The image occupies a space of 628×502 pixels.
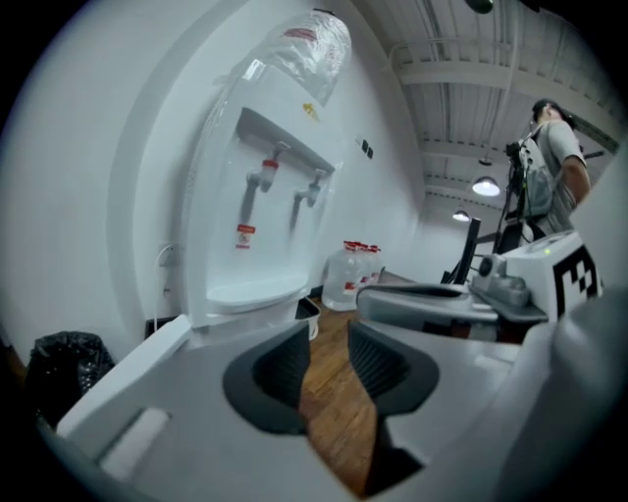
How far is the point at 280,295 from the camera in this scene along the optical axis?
270 mm

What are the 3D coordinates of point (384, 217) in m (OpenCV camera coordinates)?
(0.853, -0.413, 1.787)

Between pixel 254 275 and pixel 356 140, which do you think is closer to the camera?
pixel 254 275

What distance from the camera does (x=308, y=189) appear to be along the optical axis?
281mm

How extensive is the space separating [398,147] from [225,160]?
7.412ft

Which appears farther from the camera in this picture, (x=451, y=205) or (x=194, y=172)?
(x=451, y=205)

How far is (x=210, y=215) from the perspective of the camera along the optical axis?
0.549 feet

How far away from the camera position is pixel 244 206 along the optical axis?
228 mm

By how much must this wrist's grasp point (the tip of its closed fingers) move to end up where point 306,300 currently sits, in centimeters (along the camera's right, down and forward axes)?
(-6.6, 21.2, 62.4)

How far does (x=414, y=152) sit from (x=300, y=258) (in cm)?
319.9

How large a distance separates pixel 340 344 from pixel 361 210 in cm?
111.2

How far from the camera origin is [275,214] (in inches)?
11.06

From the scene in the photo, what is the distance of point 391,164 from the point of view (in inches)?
61.40

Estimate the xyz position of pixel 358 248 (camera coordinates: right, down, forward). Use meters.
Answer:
(0.319, -0.005, 1.131)

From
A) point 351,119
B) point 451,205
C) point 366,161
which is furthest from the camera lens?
point 451,205

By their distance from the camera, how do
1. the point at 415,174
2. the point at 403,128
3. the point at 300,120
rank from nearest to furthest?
the point at 300,120 < the point at 403,128 < the point at 415,174

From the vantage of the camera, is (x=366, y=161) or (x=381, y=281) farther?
(x=381, y=281)

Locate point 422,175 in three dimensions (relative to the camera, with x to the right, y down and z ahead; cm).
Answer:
(270.6, -190.1, 312.8)

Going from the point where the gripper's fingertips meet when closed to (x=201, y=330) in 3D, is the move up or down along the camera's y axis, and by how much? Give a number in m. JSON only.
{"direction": "down", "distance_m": 0.097}

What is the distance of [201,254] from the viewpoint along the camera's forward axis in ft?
0.562

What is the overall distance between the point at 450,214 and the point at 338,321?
4885mm

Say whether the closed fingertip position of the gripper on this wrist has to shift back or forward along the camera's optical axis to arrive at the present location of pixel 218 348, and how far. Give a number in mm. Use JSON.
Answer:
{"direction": "back", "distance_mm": 50}

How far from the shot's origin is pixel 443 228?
3.569 meters

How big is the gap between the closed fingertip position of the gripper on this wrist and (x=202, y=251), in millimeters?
183

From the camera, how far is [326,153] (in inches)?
11.25

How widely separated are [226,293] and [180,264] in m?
0.086

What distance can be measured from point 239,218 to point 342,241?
1.064 meters
